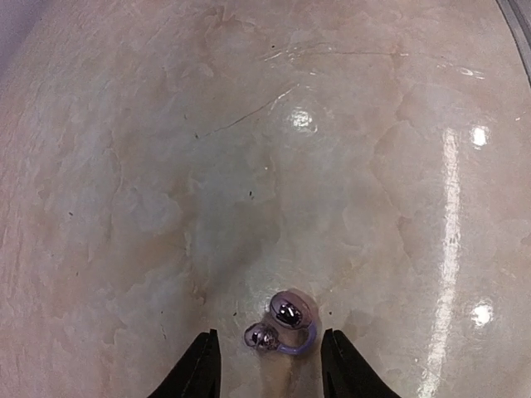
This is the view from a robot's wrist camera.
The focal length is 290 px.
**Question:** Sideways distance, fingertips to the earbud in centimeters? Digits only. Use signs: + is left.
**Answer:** -0.9

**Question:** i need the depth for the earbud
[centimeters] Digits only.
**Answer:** 11.8

